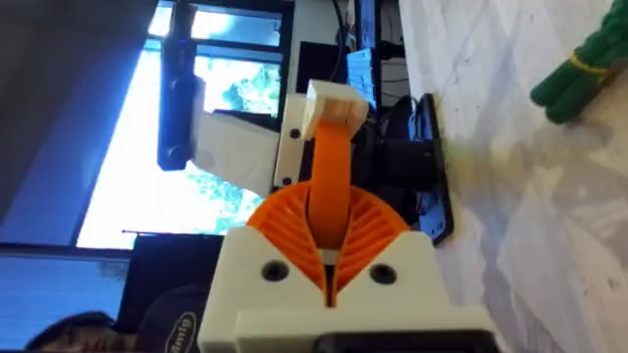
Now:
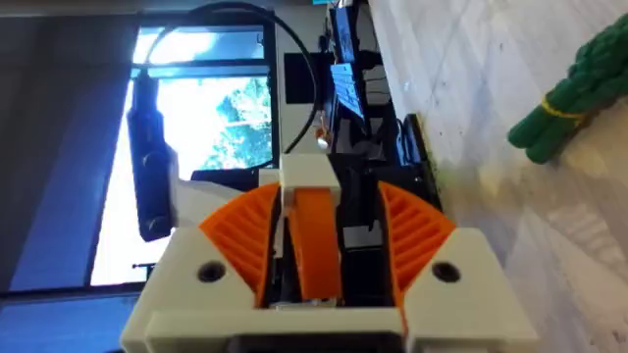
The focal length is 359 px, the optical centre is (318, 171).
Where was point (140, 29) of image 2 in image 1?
[160, 2]
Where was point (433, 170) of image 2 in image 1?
[443, 146]
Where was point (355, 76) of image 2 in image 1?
[373, 63]
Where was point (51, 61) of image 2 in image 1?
[66, 20]
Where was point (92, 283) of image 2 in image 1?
[78, 245]
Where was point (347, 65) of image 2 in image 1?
[367, 51]
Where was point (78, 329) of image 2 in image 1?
[59, 289]
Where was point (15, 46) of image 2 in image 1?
[31, 0]
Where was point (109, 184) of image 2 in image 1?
[108, 150]
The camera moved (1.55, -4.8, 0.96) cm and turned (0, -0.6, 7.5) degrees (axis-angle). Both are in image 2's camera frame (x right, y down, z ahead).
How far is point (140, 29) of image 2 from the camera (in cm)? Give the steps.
Match in image 1: (160, 2)
Lens distortion: small
With the camera's turn undone = (160, 2) rotated by (0, 0.6, -7.5) degrees = (144, 25)
Shift in x = 144 - 140 = 4 px, too small to triangulate
Depth by eye: about 285.1 cm
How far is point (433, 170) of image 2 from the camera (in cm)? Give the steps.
Match in image 1: (443, 146)
Lens distortion: small
With the camera's turn undone = (443, 146) rotated by (0, 0.6, -7.5) degrees = (443, 130)
Shift in y = 130 - 170 = -40 px
Pixels from centre = 130 - 171 = -41 px
Depth = (focal length * move down - pixels from centre * move ahead) / shift = (359 * (-4.8) - (-41) * 0.96) / (-40) = (-1723.2 - (-39.36)) / (-40) = -1683.84 / (-40) = 42.1 cm
